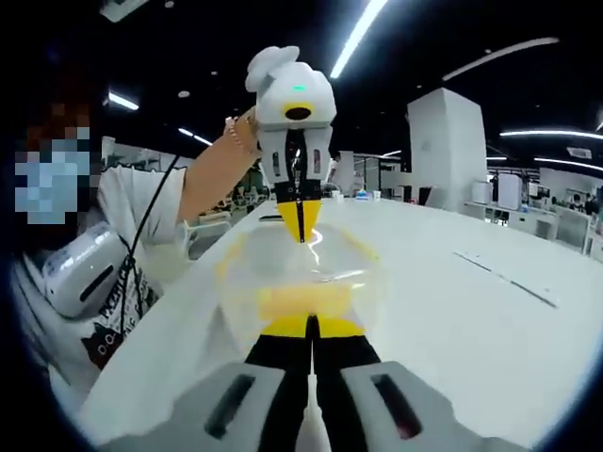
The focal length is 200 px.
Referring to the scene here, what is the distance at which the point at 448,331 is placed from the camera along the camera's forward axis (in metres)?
0.15

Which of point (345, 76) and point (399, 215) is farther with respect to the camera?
point (345, 76)

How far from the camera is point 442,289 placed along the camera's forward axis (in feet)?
0.76

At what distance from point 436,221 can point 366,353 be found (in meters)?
0.83

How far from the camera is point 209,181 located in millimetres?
290

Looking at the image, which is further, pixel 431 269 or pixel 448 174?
pixel 448 174

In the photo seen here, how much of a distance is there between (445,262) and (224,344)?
0.39 meters

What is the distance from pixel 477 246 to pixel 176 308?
2.113ft

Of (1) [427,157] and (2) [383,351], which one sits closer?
(2) [383,351]

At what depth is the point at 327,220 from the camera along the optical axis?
74.4 cm

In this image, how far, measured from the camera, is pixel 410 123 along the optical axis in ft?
9.83

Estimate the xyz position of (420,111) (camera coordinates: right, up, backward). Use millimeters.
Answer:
(1906, 2064, -2622)

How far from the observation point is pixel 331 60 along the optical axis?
205.6 cm

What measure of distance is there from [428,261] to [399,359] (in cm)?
25.5

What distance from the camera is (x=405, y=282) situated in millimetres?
265

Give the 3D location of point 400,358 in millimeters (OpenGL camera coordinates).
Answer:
(77, -111, -132)

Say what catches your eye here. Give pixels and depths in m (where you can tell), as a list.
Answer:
- box [301,268]
- table [471,311]: 0.168 m
- white pillar [448,146]: 2.200 m

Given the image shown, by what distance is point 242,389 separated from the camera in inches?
1.76
